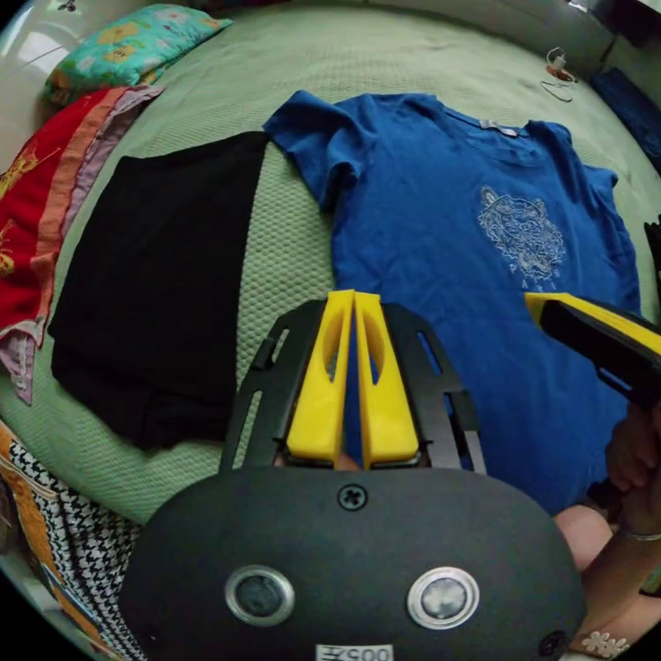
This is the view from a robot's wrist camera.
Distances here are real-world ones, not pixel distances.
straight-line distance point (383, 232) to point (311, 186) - 0.103 m
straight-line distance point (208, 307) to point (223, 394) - 0.090 m
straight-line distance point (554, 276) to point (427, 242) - 0.196 m
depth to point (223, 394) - 0.238 m
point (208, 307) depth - 0.248 m
